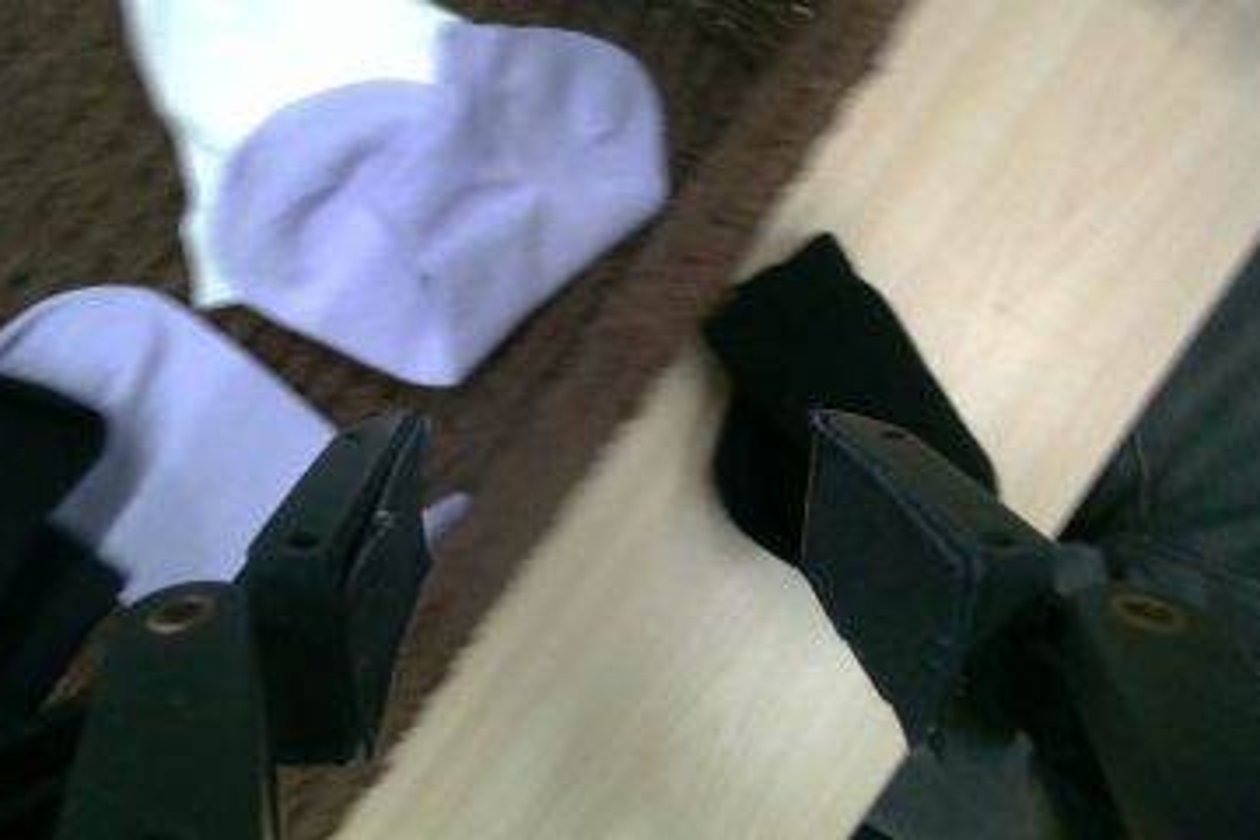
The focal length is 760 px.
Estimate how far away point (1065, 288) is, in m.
0.277
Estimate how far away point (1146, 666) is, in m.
0.057
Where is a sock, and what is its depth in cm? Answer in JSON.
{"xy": [806, 341], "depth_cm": 24.7}
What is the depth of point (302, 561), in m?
0.068
